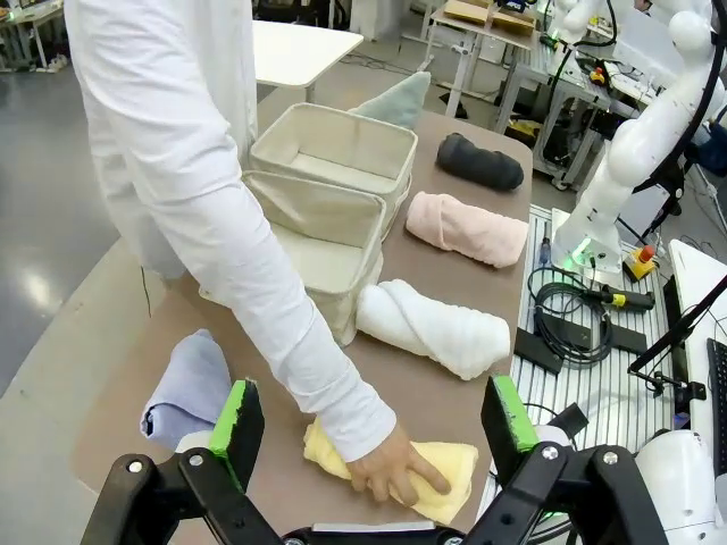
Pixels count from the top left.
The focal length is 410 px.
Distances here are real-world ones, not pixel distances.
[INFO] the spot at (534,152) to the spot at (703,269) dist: 5.3 feet
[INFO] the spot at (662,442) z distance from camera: 1.2 feet
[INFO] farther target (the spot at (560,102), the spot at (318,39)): The spot at (560,102)
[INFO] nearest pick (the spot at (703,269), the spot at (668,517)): The spot at (668,517)
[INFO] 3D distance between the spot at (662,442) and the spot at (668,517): 0.3 feet
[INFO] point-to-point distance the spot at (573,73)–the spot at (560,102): 0.7 feet
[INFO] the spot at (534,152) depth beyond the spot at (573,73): 1.4 feet
